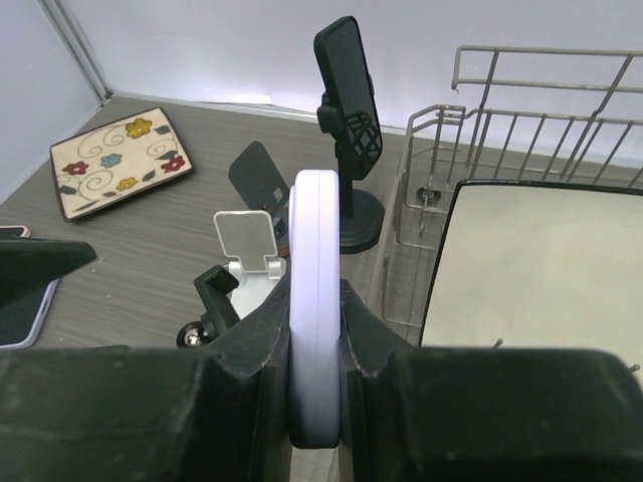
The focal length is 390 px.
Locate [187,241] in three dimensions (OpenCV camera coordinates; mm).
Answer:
(-196, 1, 567)

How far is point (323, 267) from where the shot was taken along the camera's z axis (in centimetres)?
9.7

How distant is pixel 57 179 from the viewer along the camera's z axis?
64.0 centimetres

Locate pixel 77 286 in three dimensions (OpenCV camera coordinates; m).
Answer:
(-0.335, 0.063, 0.533)

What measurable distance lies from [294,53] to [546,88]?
40.4 cm

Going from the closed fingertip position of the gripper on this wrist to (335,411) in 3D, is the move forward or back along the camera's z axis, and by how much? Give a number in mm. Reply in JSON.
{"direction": "back", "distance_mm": 60}

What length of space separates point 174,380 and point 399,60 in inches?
26.52

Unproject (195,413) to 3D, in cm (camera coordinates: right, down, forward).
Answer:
(-1.3, 1.8, 4.0)

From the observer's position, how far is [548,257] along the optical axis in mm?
286

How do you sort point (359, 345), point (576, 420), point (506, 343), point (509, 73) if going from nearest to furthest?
point (576, 420)
point (359, 345)
point (506, 343)
point (509, 73)

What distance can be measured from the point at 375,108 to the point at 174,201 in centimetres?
35.7

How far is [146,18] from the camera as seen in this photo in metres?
0.703

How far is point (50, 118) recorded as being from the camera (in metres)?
0.765

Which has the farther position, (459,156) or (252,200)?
(459,156)

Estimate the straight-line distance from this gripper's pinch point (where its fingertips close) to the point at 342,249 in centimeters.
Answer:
37.9

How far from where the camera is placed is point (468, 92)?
0.631m

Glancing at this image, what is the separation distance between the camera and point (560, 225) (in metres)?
0.265

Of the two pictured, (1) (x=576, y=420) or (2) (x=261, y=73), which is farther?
(2) (x=261, y=73)

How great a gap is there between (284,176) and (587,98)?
1.548 ft

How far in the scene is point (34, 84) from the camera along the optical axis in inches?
28.38

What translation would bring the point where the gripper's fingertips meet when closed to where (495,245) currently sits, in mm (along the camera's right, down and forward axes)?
(131, -14, 141)

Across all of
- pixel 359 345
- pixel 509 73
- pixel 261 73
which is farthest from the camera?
pixel 261 73

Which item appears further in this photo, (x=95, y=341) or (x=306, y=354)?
(x=95, y=341)

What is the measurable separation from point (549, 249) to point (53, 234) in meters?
0.652

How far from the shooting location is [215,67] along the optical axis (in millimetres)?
742

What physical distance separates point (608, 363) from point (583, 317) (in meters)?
0.346

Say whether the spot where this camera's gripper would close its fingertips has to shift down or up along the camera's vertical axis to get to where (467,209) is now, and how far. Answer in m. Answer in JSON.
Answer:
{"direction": "up", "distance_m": 0.040}
